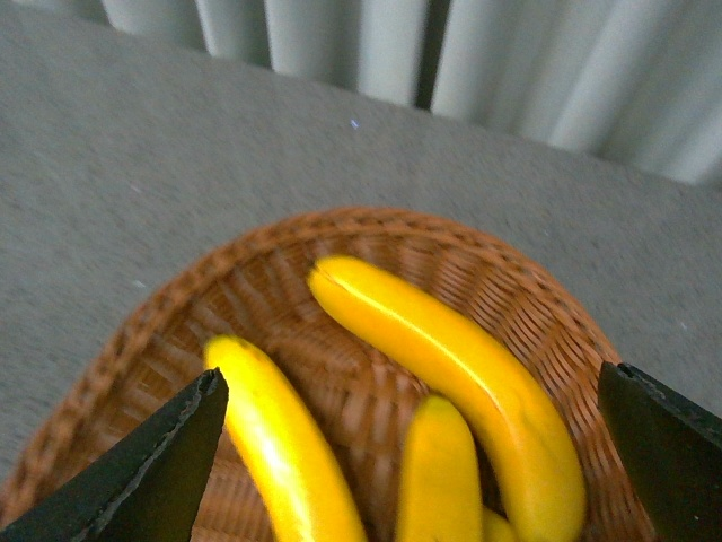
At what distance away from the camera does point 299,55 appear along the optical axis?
1.467 feet

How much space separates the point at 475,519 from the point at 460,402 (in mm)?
56

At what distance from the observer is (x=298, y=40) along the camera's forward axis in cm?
43.5

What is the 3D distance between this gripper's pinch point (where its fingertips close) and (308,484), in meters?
0.121

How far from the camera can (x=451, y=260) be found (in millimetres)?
258

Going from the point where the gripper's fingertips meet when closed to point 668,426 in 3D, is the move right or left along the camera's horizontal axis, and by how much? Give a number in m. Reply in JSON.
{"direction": "right", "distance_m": 0.047}

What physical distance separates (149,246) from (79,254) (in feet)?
0.157

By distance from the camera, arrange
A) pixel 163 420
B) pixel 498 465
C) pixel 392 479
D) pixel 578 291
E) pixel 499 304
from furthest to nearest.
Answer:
pixel 578 291 > pixel 499 304 > pixel 392 479 > pixel 498 465 > pixel 163 420

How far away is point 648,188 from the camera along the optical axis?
0.390 metres

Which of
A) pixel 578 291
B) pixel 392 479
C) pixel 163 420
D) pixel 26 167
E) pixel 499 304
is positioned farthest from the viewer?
pixel 26 167

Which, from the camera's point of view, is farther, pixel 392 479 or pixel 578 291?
pixel 578 291

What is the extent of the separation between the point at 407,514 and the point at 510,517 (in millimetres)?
49

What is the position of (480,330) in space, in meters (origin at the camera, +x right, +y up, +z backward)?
(0.063, -0.029, -0.239)

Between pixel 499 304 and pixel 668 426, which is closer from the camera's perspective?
pixel 668 426

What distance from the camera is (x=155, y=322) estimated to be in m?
0.218

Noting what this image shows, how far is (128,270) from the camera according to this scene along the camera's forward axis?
31.1 centimetres

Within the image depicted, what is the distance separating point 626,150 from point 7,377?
1.701ft

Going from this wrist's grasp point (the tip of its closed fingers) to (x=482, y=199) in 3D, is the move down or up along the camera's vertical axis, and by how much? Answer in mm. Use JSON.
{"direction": "up", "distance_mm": 85}

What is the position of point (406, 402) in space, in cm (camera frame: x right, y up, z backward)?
(2.5, -7.1, -25.3)

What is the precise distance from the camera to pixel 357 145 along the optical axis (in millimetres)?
400

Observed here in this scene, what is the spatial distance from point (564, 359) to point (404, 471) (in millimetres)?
101

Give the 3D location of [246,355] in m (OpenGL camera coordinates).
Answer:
(-0.058, -0.040, -0.228)

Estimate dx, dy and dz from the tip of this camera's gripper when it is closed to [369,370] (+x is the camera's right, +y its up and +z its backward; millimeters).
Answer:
(-3, -33, -162)

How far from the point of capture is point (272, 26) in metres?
0.432

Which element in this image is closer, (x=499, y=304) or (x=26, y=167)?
(x=499, y=304)

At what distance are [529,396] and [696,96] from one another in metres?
0.323

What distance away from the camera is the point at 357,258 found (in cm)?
26.5
